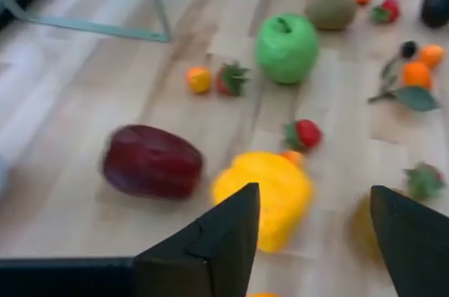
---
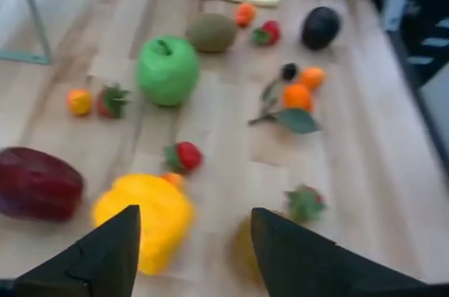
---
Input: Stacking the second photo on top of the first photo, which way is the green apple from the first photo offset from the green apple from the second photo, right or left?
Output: right
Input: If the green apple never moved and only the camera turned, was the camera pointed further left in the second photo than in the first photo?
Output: no
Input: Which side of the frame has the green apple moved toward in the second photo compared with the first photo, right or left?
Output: left
